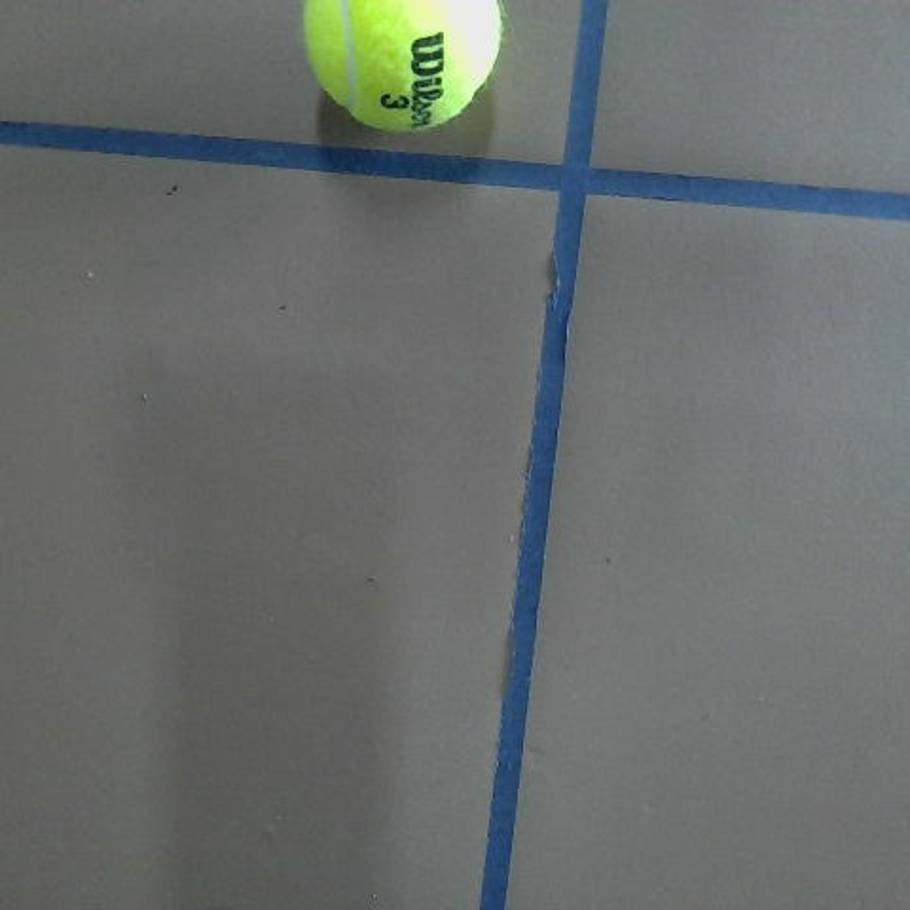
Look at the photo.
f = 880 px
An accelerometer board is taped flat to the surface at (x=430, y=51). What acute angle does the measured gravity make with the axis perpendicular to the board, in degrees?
44 deg
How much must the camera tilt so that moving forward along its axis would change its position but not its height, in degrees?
87 deg
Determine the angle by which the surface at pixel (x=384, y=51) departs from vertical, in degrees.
52 deg
